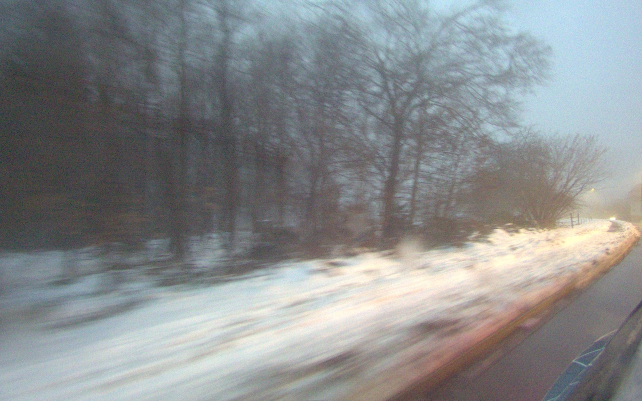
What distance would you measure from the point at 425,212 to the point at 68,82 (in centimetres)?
1009

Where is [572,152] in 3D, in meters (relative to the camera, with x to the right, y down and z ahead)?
(13.98, -2.32, 18.10)

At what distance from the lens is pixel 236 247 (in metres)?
7.64

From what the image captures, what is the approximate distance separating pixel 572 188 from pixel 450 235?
442 inches

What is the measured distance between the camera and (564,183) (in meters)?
16.1

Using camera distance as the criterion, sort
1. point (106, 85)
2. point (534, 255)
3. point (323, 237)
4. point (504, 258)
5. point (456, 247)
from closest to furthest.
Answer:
point (106, 85) < point (323, 237) < point (504, 258) < point (534, 255) < point (456, 247)

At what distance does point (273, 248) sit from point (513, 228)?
10.3m

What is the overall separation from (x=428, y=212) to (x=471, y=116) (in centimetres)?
531

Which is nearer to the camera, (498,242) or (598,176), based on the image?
(498,242)

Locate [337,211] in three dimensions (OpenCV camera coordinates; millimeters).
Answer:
(501, 346, 8023)

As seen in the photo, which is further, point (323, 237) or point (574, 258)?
point (574, 258)

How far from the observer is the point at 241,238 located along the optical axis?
25.9 feet

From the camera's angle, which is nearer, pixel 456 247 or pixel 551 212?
pixel 456 247

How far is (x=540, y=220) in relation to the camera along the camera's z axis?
57.7ft

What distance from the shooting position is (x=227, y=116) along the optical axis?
7.29 metres

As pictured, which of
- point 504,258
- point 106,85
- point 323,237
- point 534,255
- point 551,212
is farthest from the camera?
point 551,212

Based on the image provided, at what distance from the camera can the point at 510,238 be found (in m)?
10.7

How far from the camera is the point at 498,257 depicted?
7492mm

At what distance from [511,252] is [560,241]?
4079 mm

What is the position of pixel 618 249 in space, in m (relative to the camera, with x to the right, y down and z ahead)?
(8.58, 1.44, 9.45)

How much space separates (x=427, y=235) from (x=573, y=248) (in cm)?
443

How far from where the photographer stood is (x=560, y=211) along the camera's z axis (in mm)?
18418

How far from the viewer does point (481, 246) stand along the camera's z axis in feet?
30.5
